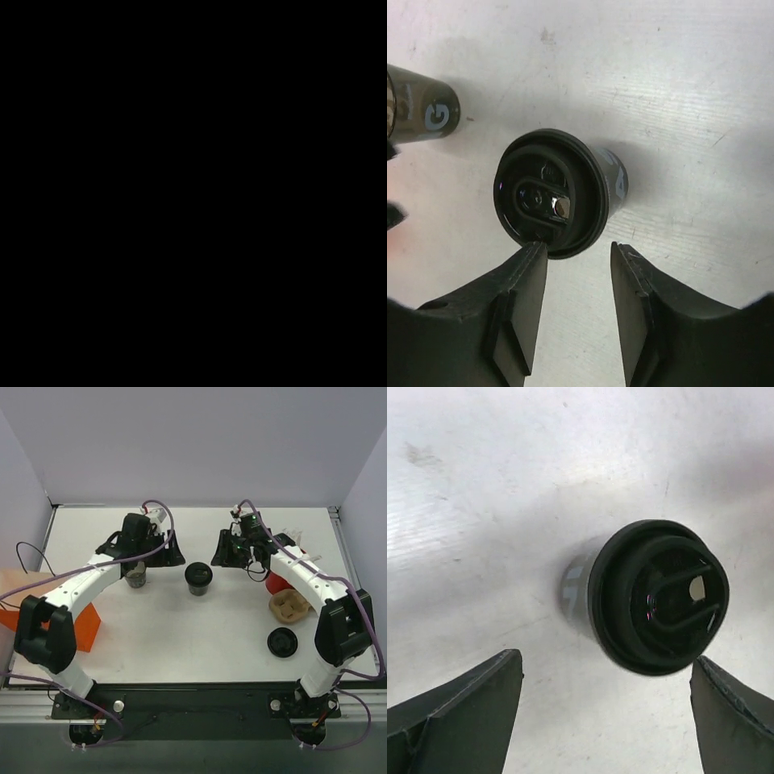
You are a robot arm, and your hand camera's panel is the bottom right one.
In this picture, the lidded coffee seen at (656, 611) is left of the gripper or right?
The lidded coffee seen at (656, 611) lies to the gripper's right.

How far must the jaws travel forward to reach the level of the lidded coffee seen at (656, 611)? Use meters. A rough figure will do.
Counting only the direction the gripper points, the lidded coffee seen at (656, 611) is ahead of the jaw tips by 0.06 m.

